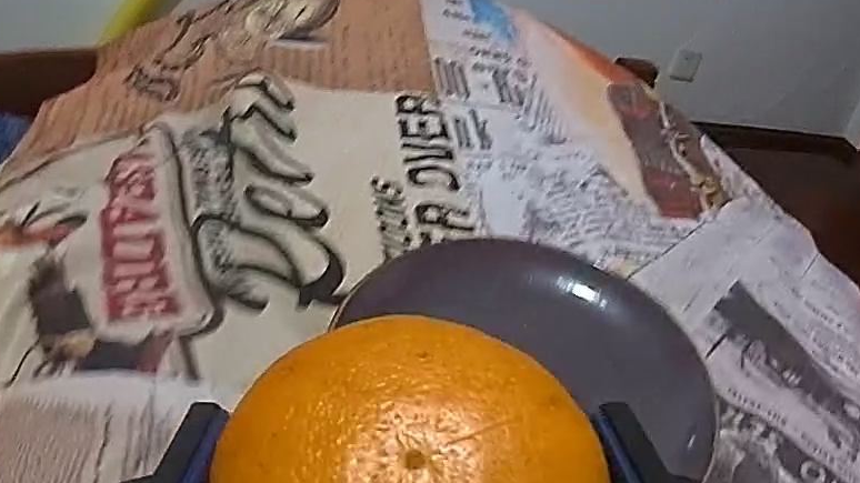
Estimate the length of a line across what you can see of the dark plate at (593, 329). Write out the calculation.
True size ~ 18.7 cm
Opposite edges: (388, 261), (714, 403)
Size in pixels = sqrt((714 - 388)**2 + (403 - 261)**2) = 356 px
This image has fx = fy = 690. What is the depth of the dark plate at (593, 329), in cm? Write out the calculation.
Depth = focal length * true size / size in pixels = 690 * 18.7 / 356 = 36.2 cm
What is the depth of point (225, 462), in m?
0.093
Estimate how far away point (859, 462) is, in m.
0.315
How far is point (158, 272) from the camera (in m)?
0.357
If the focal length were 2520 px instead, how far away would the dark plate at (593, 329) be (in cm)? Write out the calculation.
Depth = focal length * true size / size in pixels = 2520 * 18.7 / 356 = 132.4 cm
